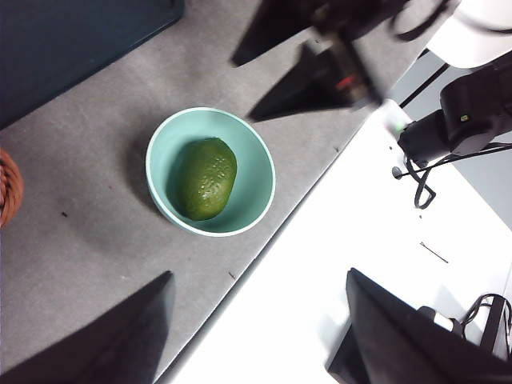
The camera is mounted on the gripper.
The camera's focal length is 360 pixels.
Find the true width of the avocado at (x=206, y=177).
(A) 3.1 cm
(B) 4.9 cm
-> B
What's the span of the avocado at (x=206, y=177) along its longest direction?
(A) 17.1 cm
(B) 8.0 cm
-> B
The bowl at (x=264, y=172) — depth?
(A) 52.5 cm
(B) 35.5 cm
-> B
